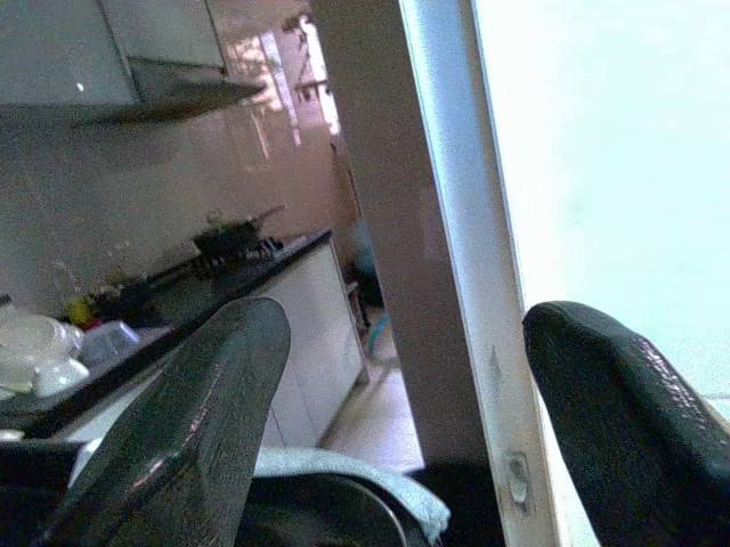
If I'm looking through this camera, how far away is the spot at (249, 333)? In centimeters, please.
The spot at (249, 333) sits about 8.2cm away.
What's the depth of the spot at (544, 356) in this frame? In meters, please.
The spot at (544, 356) sits about 0.095m away.
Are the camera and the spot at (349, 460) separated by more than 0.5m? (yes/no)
no
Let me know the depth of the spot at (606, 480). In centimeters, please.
It's 7.1cm away.
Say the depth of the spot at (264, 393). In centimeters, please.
Somewhere near 8.6cm.
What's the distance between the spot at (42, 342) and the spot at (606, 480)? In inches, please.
Just about 41.8in.
